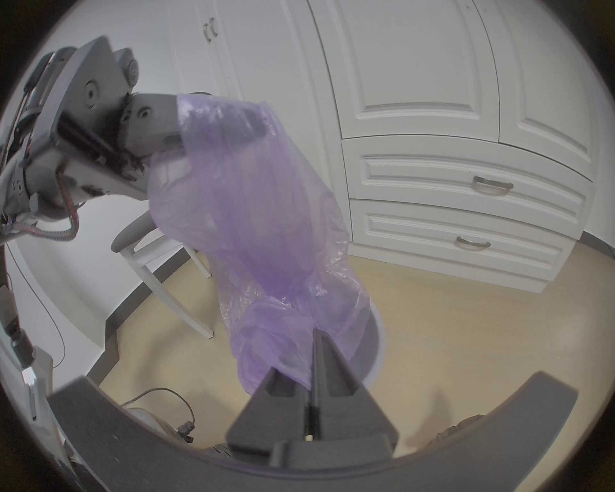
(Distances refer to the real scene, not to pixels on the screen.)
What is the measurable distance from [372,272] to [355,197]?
0.928 feet

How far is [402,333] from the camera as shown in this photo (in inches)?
15.31

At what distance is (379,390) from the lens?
295 millimetres

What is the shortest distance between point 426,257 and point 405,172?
0.976ft

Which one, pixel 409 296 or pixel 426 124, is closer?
pixel 426 124

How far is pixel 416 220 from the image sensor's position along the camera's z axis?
17.16 inches

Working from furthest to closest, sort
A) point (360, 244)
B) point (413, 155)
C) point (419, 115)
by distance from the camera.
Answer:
point (360, 244)
point (413, 155)
point (419, 115)

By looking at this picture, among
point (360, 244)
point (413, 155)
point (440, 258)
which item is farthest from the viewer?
point (360, 244)

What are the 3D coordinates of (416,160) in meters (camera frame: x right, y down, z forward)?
(0.269, -0.213, 0.336)

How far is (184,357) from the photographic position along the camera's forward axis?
448mm

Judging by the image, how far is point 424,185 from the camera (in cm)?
36.0

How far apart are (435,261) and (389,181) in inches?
12.47

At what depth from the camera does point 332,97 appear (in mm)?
338

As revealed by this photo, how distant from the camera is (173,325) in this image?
571 mm

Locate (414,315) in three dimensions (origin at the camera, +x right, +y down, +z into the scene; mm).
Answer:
(319, 203, 416)

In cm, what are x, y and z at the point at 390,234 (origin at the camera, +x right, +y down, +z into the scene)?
(27.9, -4.0, 51.6)

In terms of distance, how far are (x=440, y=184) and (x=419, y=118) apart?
16.9 cm

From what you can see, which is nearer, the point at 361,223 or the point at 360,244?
the point at 361,223

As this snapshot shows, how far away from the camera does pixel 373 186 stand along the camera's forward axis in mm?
442

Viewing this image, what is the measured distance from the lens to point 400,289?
50.1 centimetres

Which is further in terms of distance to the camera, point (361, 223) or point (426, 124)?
point (361, 223)

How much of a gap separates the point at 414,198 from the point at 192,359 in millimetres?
878

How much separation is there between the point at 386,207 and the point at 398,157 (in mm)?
152
